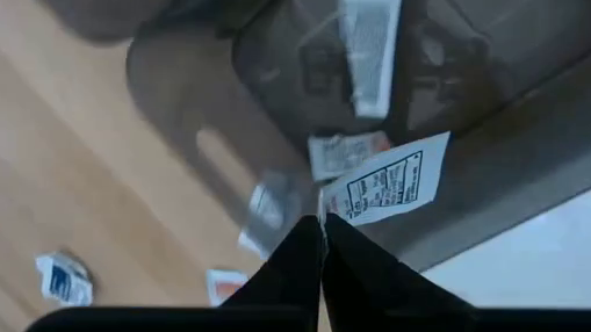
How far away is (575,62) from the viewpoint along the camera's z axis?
18.2 centimetres

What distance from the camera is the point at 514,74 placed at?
0.188 metres

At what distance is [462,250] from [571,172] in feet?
0.232

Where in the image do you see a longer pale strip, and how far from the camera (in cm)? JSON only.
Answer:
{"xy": [370, 30], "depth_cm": 18.1}

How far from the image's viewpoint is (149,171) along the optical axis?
0.257 meters

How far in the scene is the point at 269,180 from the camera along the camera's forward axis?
0.239 metres

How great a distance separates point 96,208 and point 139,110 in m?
0.091

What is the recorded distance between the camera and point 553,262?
223mm

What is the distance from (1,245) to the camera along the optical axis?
0.313m

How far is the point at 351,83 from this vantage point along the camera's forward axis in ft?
0.667

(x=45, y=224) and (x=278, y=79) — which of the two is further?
(x=45, y=224)

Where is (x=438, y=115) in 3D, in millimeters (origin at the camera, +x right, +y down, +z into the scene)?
(75, -27, 203)

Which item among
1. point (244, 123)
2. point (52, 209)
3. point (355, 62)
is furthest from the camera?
point (52, 209)

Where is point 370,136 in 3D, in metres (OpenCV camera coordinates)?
(0.041, -0.016, 0.210)

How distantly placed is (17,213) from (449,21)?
1.108 feet

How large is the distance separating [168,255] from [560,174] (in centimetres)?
25.5

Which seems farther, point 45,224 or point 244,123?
point 45,224

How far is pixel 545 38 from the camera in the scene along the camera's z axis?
17.9 cm
